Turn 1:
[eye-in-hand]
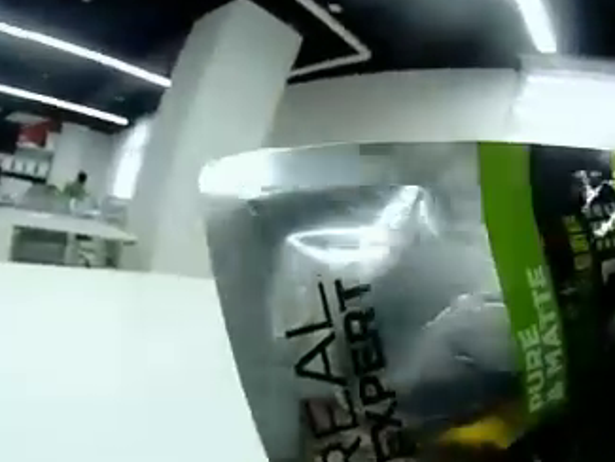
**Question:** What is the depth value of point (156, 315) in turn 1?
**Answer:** 0.59 m.

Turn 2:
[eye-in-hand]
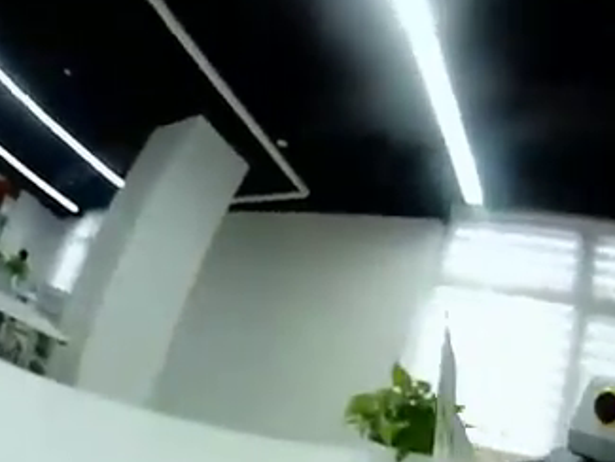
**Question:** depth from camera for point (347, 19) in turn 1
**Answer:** 2.96 m.

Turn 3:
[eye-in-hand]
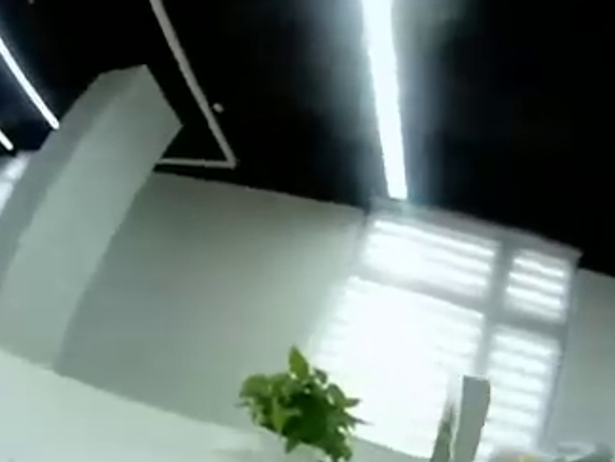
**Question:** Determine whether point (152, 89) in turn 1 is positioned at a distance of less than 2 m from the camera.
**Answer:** Nope.

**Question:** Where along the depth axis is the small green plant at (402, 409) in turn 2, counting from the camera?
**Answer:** 1.01 m.

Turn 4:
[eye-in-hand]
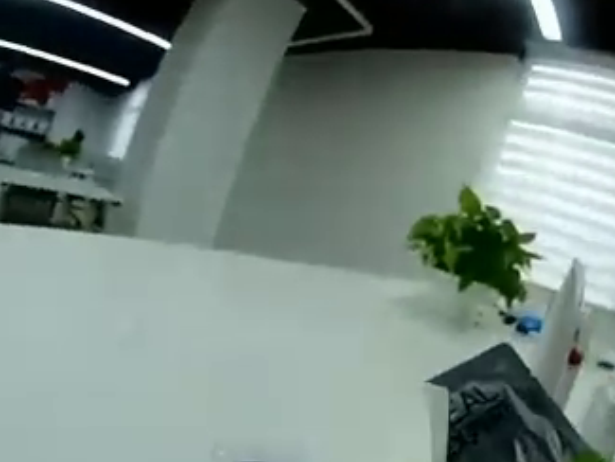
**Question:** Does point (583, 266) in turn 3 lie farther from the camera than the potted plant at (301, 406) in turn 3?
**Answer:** Yep.

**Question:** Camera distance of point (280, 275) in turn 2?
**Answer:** 3.53 m.

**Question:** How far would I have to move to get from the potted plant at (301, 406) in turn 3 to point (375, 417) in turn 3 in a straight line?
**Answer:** 1.55 m.

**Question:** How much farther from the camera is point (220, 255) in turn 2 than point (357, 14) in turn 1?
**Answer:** 1.22 m.

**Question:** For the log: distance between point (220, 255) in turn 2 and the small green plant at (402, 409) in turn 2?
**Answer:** 3.30 m.

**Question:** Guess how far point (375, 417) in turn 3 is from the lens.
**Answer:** 2.33 m.

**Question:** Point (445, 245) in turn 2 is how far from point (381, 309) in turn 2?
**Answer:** 0.70 m.

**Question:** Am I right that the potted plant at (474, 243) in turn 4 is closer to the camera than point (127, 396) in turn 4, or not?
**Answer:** Nope.

